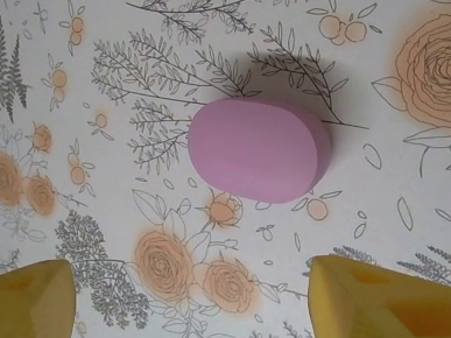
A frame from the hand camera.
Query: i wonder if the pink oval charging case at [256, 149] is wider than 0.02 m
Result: yes
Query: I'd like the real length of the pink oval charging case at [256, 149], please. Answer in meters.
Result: 0.059 m
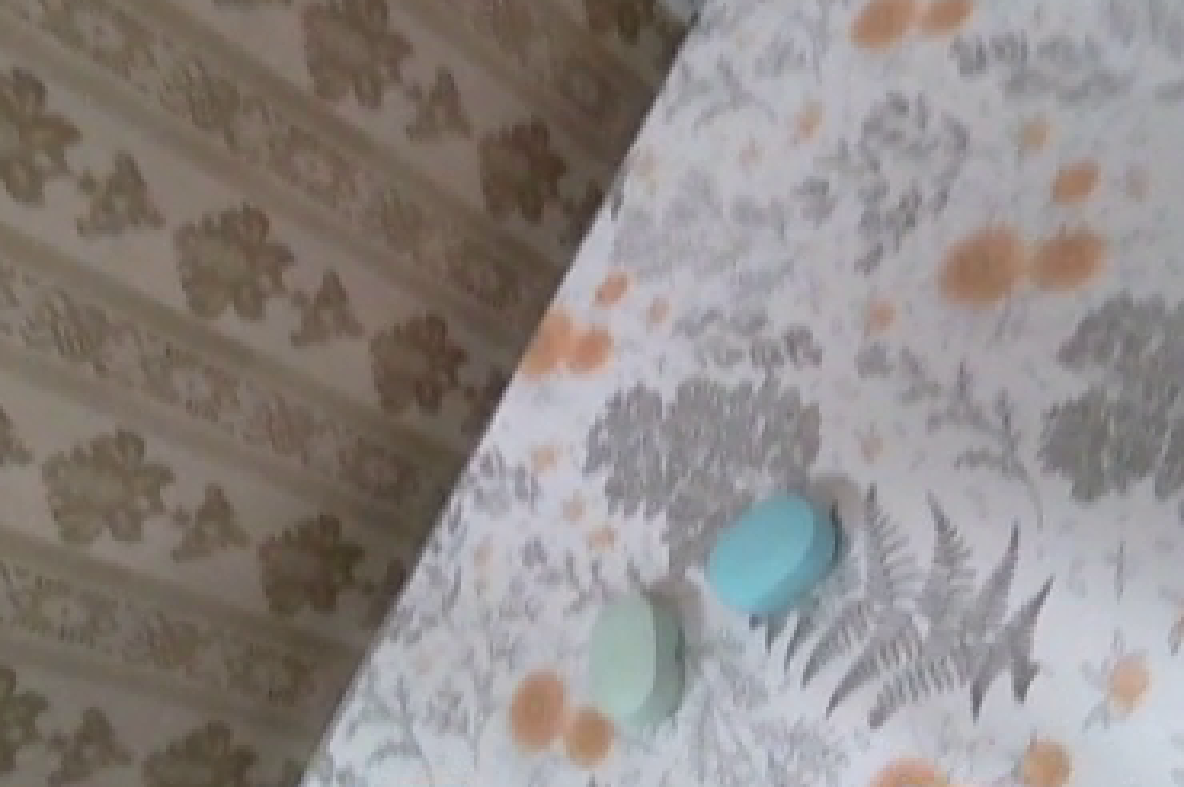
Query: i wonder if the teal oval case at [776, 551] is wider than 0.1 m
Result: no
